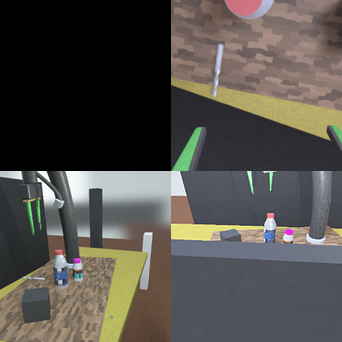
<question>Give an estimate of the distance between the surface at (195, 8) and the surface at (206, 23). Give it in cm.</question>
<answer>Just about 2.7 cm.</answer>
<question>What's the range from the camera to the surface at (235, 35) (cm)?</question>
<answer>The depth is 31.0 cm.</answer>
<question>How do the surface at (242, 79) and the surface at (195, 8) compare, which is closer to the camera?</question>
<answer>The surface at (195, 8) is closest.</answer>
<question>Depth reading at the surface at (299, 118) (cm)?</question>
<answer>39.6 cm or so.</answer>
<question>Between the surface at (299, 118) and the surface at (296, 96), what's the distance (cm)?</question>
<answer>About 6.1 cm, straight-line.</answer>
<question>Quick one: depth of the surface at (206, 23) (cm)?</question>
<answer>It's about 30.3 cm away.</answer>
<question>What distance is the surface at (296, 96) from the camera at (cm)?</question>
<answer>Its depth is about 36.5 cm.</answer>
